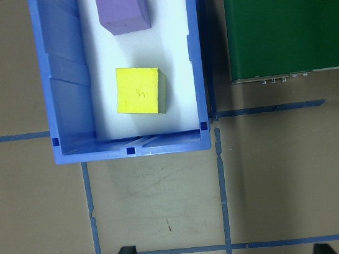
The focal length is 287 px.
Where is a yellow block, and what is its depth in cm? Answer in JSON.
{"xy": [137, 90], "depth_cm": 40.8}
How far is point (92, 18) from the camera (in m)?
0.449
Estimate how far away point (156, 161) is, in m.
0.507
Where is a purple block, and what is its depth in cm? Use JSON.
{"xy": [124, 14], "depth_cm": 40.0}
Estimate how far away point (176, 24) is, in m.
0.442
